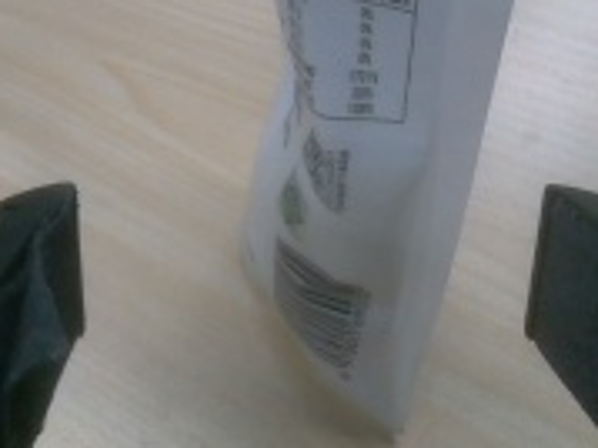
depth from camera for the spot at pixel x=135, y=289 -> About 21.0 cm.
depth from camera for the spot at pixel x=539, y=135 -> About 26.2 cm.
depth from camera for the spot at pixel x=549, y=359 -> About 10.3 cm.
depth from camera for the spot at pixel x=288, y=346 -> About 19.9 cm.
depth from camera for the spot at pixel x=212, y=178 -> About 24.2 cm.
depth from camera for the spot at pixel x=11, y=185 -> About 23.6 cm.
